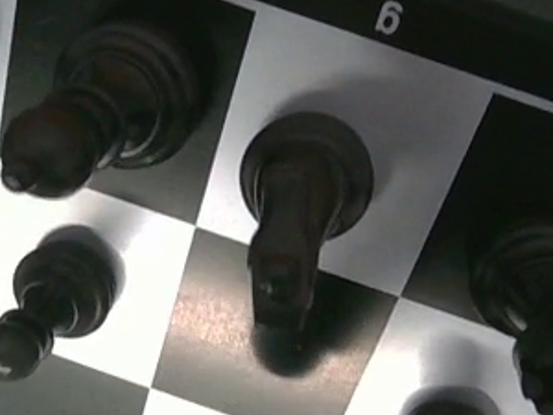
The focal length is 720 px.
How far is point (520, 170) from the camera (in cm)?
9.4
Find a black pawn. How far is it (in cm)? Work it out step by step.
Location: (65, 283)
Edges: (16, 268), (63, 337)
Apparent span = √((63 − 16)² + (337 − 268)²) = 83 px
Real span ≈ 1.3 cm
Distance = focal length × real span / apparent span = 720 × 1.3 / 83 = 11.3 cm
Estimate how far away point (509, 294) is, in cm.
9.2
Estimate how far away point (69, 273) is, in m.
0.108
